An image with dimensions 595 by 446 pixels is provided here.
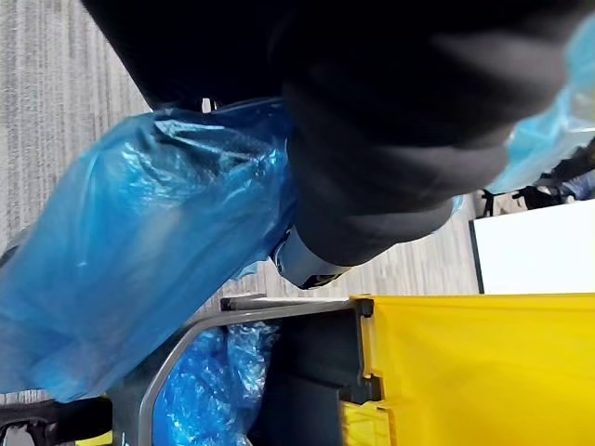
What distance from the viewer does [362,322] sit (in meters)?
0.395

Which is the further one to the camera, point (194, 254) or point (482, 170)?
point (194, 254)

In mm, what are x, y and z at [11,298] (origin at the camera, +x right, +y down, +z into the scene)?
(-103, 24, 97)

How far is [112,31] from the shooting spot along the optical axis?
7.3 cm

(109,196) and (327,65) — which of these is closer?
(327,65)

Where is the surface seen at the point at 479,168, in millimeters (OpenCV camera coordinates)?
(44, -16, 71)

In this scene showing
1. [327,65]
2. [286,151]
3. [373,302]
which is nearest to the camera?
[327,65]

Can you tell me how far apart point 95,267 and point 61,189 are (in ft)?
0.092

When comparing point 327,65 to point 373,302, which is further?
point 373,302

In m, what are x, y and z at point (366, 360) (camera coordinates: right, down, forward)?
(0.084, 0.174, 0.380)

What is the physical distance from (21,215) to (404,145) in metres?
0.568

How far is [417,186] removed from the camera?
72 millimetres

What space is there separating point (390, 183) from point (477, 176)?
0.023 m

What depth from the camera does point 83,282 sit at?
9.9 centimetres

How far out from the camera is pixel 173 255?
9.7cm

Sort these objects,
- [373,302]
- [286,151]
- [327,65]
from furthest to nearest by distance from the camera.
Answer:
[373,302] → [286,151] → [327,65]

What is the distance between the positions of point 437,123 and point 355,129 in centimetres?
1.7

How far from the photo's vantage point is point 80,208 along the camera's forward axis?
9.0 cm

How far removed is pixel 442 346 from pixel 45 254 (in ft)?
1.184

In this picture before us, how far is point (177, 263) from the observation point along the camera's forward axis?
9.9 centimetres

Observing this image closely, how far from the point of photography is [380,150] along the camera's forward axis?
64mm

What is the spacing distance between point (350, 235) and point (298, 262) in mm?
27

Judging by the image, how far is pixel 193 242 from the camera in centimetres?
9.6
